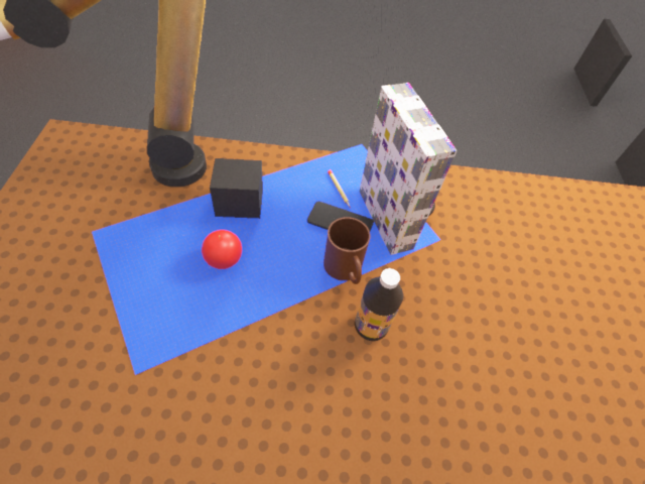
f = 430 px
I'd like the distance from the camera to the mug at x=347, y=239.
[A] 36 in
[B] 65 in
-> A
Depth reading at the box at x=237, y=188?
[A] 36 in
[B] 18 in
-> A
please estimate depth for the bottle at x=379, y=306
[A] 14 in
[B] 29 in
-> B
What's the distance to point x=392, y=275 from the camera position?
[A] 28 in
[B] 15 in
-> A
Using depth, how far is point x=392, y=275 from the mug at x=347, y=239?
[A] 1 in
[B] 3 in
[C] 5 in
[D] 9 in
-> D
If you measured straight from point x=245, y=197 to point x=128, y=122 with a ruler, what would you get?
[A] 33 in
[B] 70 in
-> B
From where the camera stands, is point x=382, y=151 or point x=128, y=122 closer?
[A] point x=382, y=151
[B] point x=128, y=122
-> A
